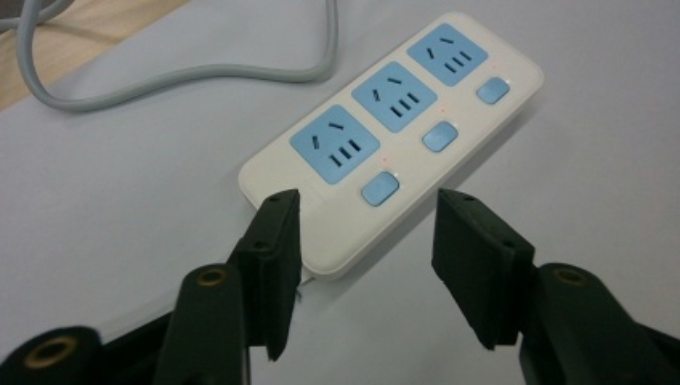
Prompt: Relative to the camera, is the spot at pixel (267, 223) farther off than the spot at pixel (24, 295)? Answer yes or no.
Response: No.

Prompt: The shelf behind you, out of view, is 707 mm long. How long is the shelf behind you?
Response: 707 mm

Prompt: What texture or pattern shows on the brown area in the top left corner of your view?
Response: It has a light wood-grain look.

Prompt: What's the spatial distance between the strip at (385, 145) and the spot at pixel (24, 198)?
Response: ~0.208 metres.

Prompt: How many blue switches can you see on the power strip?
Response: There are three blue switches on the power strip.

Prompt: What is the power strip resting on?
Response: The power strip is resting on a pale, flat surface.

